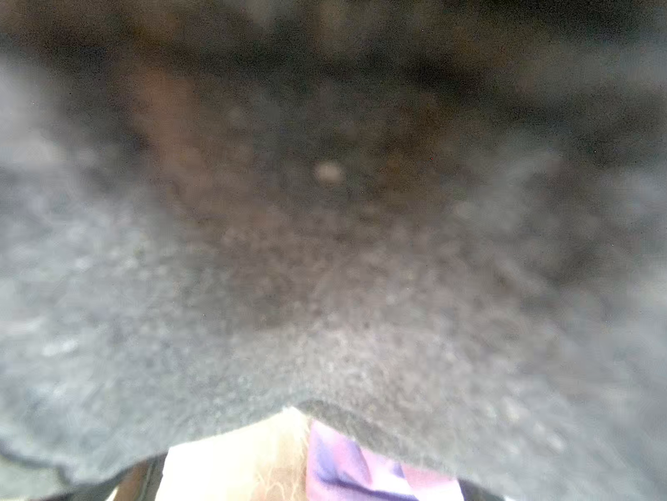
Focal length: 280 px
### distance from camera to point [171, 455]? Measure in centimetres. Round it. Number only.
15

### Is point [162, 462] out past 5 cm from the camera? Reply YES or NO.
YES

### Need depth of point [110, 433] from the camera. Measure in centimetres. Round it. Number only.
6

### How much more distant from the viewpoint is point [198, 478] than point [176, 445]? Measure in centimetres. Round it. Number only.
8

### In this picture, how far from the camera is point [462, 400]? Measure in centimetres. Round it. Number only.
6

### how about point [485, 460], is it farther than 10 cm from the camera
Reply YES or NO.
NO

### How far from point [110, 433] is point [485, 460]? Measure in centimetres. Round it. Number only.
8

